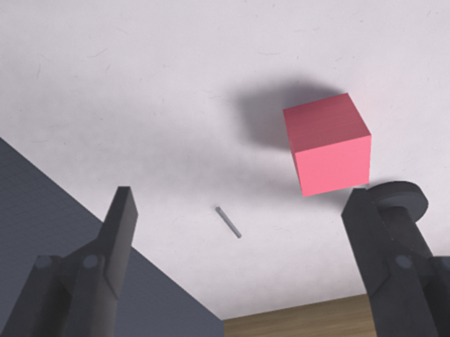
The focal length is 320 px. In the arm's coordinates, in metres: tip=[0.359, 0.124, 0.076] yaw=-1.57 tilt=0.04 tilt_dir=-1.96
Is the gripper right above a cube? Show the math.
Cube: at (329, 144)
Where the gripper would land: (224, 39)
Gap right in the image ≈ 0.081 m
Gap up in the image ≈ -0.057 m
Image right, in the arm's axes = (cos(yaw), sin(yaw)) = (cos(-1.57), sin(-1.57)) = (0.001, -1.000)
Image up, in the arm's axes = (-sin(yaw), cos(yaw)) = (1.000, 0.001)
Move = gap right × image right + gap up × image up = 0.081 × (0.001, -1.000) + (-0.057) × (1.000, 0.001) = (-0.057, -0.081) m
New position = tip + move = (0.359, 0.124) + (-0.057, -0.081) = (0.302, 0.043) m
Distance to move = √((-0.057)² + (-0.081)²) = 0.099 m
Lined up (within 0.02 m)? 0.099 ≥ 0.02, so no
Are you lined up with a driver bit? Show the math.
Driver bit: at (228, 222)
Where the gripper would land: (224, 39)
Gap right in the image ≈ 0.010 m
Gap up in the image ≈ -0.238 m
Image right, in the arm's axes = (cos(yaw), sin(yaw)) = (cos(-1.57), sin(-1.57)) = (0.001, -1.000)
Image up, in the arm's axes = (-sin(yaw), cos(yaw)) = (1.000, 0.001)
Move = gap right × image right + gap up × image up = 0.010 × (0.001, -1.000) + (-0.238) × (1.000, 0.001) = (-0.238, -0.010) m
New position = tip + move = (0.359, 0.124) + (-0.238, -0.010) = (0.121, 0.114) m
Distance to move = √((-0.238)² + (-0.010)²) = 0.238 m
Lined up (within 0.02 m)? 0.238 ≥ 0.02, so no
